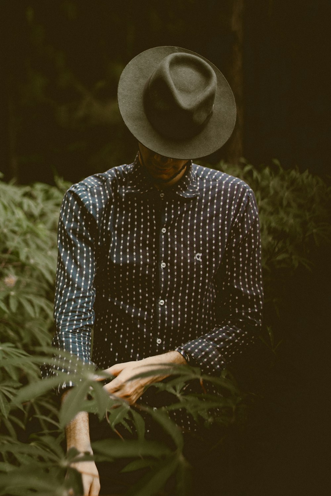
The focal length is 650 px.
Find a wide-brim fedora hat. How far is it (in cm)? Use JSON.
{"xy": [176, 103], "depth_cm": 138.9}
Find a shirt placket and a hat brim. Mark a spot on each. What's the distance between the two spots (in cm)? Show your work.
Shirt placket: at (160, 274), depth ~ 159.1 cm
Hat brim: at (145, 128), depth ~ 144.8 cm
Difference across the image ~ 33.7 cm
Depth difference = 159.1 - 144.8 = 14.3 cm
Total distance = sqrt(difference across the image**2 + depth difference**2) = sqrt(33.7**2 + 14.3**2) = 36.6 cm
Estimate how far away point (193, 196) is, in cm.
163.5
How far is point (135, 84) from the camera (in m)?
1.502
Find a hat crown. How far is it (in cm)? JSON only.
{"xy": [180, 96], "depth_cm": 140.1}
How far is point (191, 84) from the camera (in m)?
1.439
